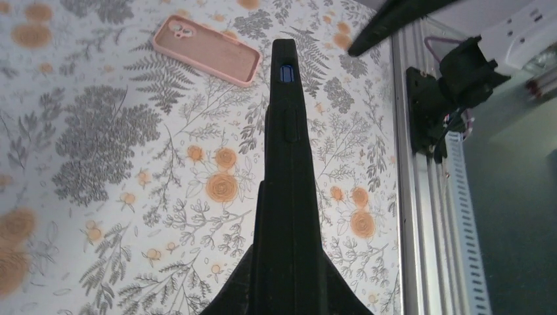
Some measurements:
As far as I can tell, the pink case at <206, 49> is 0.432 metres from the camera.
The depth at the surface at <55, 147> is 0.311 metres.
From the viewpoint of this photo, the surface at <228, 196> is 0.355 metres away.
In this image, the surface at <44, 199> is behind the surface at <401, 18> by roughly 0.129 metres.
In camera coordinates, the surface at <248, 155> has a depth of 0.387 metres.
From the lens, the surface at <464, 212> is about 0.472 metres away.
Looking through the camera, the surface at <415, 17> is about 0.158 metres away.
The straight-line distance between the pink case at <206, 49> and the surface at <248, 155> is 0.182 metres.
